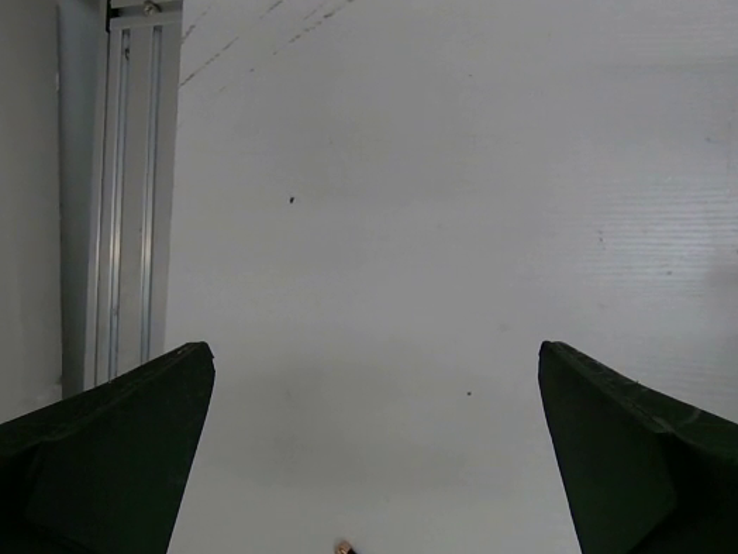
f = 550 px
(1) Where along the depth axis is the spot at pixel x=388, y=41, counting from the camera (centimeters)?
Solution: approx. 37.9 cm
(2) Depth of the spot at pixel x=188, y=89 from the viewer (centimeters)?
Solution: approx. 42.0 cm
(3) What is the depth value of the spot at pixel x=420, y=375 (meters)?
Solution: approx. 0.361 m
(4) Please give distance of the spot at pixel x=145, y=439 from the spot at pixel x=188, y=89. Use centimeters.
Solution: approx. 36.6 cm
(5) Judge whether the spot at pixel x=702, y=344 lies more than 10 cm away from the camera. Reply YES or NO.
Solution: YES
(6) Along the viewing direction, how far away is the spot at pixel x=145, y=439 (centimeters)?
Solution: approx. 11.1 cm
